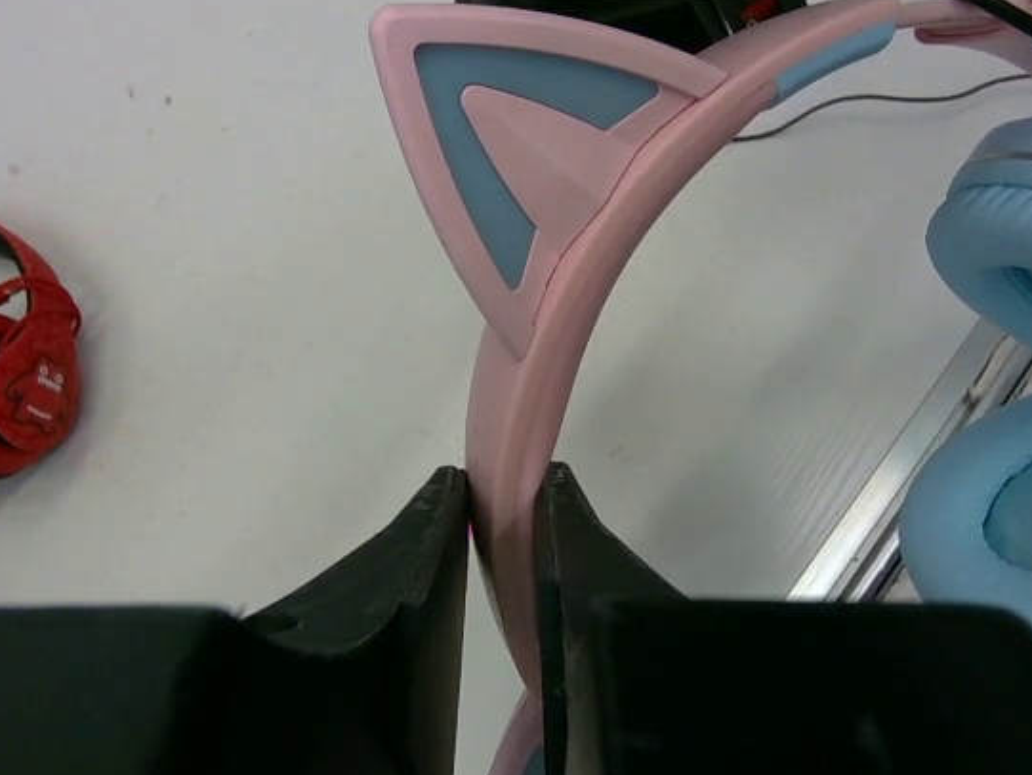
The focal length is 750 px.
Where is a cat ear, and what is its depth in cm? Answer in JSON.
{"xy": [523, 111], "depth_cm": 11.2}
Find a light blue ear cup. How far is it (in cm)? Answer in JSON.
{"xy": [1019, 512], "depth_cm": 19.2}
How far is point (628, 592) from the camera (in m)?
0.08
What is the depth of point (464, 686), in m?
0.39
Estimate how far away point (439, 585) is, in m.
0.10
